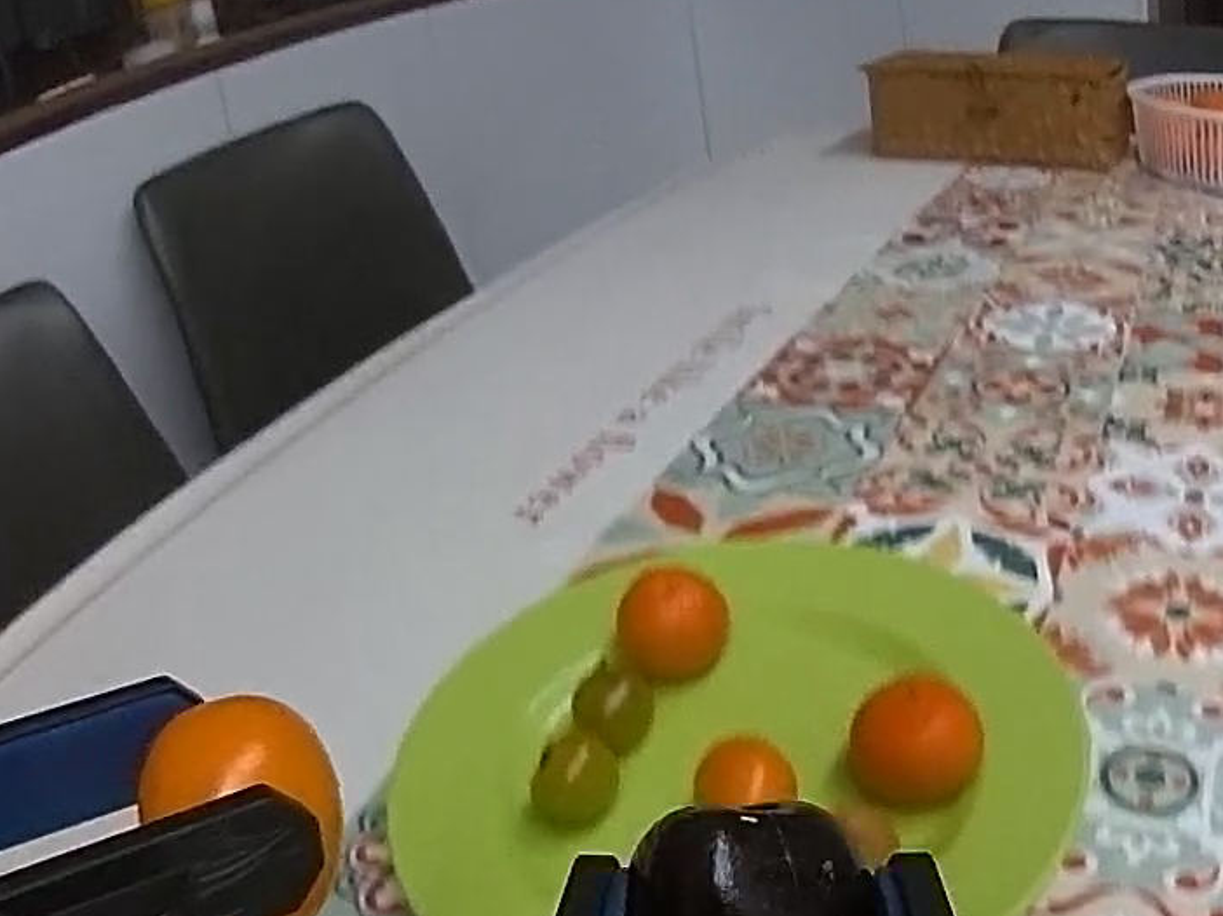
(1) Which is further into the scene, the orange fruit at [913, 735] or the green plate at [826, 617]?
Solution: green plate
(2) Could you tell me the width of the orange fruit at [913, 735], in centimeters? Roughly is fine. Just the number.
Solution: 4
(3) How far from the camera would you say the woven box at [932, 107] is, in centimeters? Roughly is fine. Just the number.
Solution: 98
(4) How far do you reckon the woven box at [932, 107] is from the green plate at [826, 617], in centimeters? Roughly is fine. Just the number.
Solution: 78
